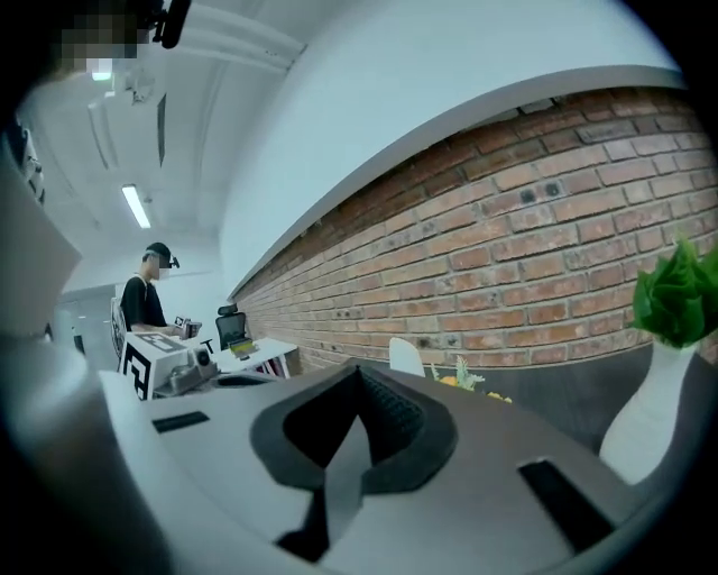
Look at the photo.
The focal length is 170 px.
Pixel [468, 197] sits 39.3 cm from the camera.
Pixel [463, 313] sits 44.6 cm from the camera.
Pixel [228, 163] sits 177.3 cm from the camera.
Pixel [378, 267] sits 62.7 cm from the camera.
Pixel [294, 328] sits 117.5 cm from the camera.
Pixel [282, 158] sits 76.4 cm from the camera.
